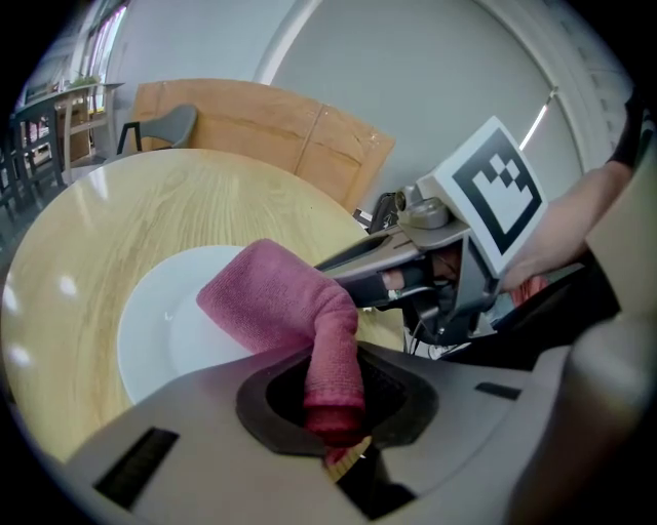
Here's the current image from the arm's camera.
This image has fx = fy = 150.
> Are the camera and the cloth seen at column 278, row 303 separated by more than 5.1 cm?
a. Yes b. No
a
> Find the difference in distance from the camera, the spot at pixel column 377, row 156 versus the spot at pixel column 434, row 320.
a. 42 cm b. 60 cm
b
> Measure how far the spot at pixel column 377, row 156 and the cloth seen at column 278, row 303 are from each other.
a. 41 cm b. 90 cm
b
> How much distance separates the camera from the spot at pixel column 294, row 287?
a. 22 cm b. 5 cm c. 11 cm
c
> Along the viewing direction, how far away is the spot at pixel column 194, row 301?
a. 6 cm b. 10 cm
b
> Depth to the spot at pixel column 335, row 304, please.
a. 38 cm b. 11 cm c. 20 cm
b
